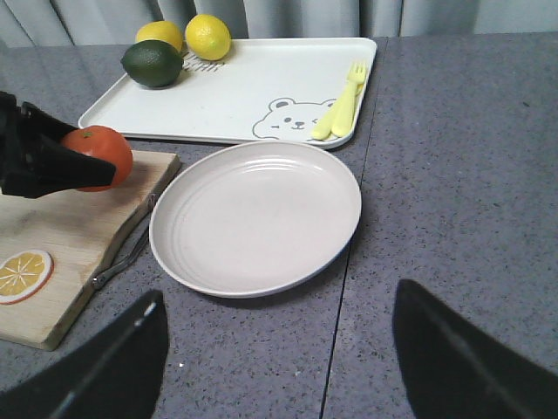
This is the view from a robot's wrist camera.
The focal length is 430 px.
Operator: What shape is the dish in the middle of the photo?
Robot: Round, with a low rim
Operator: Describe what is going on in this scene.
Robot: A black gripper on the left holds a round red object over a wooden board with a citrus slice on it. An empty white plate sits in the middle of a dark speckled surface. Behind it is a white tray with a bear drawing, yellow utensils, and yellow and dark green fruit-like items.
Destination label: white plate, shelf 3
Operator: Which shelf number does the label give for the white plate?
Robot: The label says the white plate goes on shelf 3.
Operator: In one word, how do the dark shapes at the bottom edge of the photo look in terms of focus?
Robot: Blurry
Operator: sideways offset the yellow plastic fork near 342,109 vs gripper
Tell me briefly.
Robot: Close to 2.9 inches to the right.
